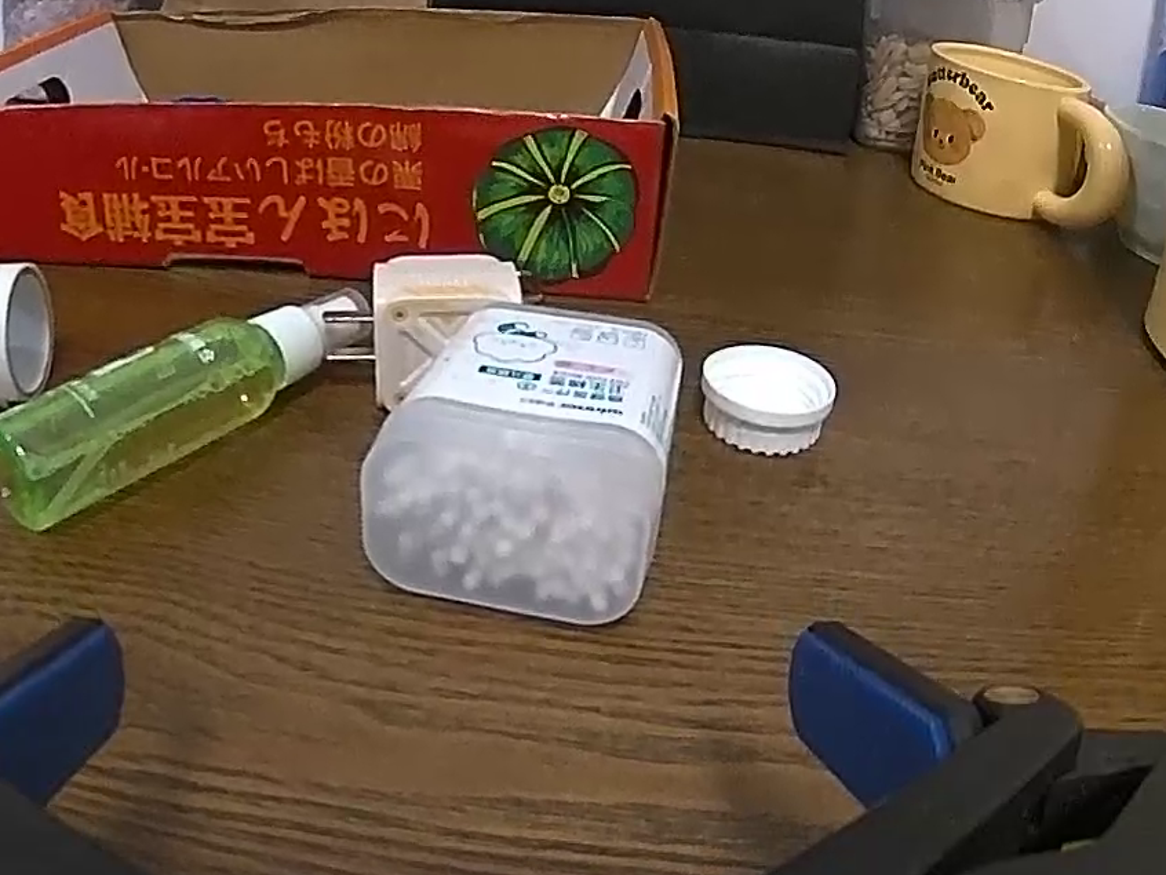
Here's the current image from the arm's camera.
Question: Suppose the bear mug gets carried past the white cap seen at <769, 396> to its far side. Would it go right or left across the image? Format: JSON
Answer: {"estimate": "left"}

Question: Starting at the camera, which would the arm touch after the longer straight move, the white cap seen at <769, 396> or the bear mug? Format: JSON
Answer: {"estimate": "the bear mug"}

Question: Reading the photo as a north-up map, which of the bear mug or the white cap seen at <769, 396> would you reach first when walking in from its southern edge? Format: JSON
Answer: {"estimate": "the white cap"}

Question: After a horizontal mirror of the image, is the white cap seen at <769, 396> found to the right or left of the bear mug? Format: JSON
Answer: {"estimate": "right"}

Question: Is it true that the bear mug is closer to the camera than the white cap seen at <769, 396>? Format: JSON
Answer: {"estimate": "no"}

